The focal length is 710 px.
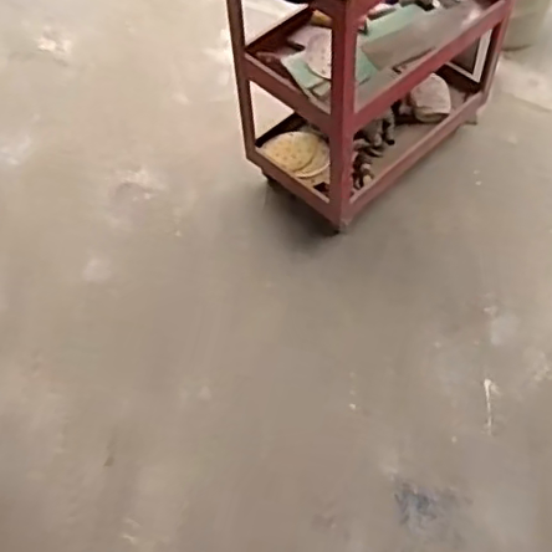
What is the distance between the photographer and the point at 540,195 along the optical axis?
195.8 cm

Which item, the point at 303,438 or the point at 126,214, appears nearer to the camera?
the point at 303,438

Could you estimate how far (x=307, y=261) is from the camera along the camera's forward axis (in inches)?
72.39

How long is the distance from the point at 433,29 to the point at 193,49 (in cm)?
87.6

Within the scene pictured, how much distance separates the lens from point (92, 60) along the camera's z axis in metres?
2.422

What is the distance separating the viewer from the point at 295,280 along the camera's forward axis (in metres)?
1.799

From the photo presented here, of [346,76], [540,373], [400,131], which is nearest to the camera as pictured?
[346,76]

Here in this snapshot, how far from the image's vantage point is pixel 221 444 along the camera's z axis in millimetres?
1584

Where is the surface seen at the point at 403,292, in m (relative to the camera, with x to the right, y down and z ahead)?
(0.329, 0.044, 1.793)

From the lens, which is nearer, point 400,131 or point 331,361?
point 331,361

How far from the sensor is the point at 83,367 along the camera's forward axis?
170.9 centimetres

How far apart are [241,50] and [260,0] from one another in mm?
335

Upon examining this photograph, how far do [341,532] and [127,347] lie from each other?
671 millimetres

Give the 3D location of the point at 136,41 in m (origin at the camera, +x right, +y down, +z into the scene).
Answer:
(-0.444, -0.759, 2.434)

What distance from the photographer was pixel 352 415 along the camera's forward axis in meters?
1.604

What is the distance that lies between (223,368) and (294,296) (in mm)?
253

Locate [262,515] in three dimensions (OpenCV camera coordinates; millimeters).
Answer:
(-25, 510, 1498)

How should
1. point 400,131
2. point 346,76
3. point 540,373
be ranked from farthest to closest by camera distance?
point 400,131 > point 540,373 > point 346,76

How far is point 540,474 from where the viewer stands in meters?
1.500

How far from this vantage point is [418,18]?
1792 mm

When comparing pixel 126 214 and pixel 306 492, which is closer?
pixel 306 492

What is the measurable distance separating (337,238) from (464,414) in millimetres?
583

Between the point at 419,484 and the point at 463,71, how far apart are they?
1.169 m
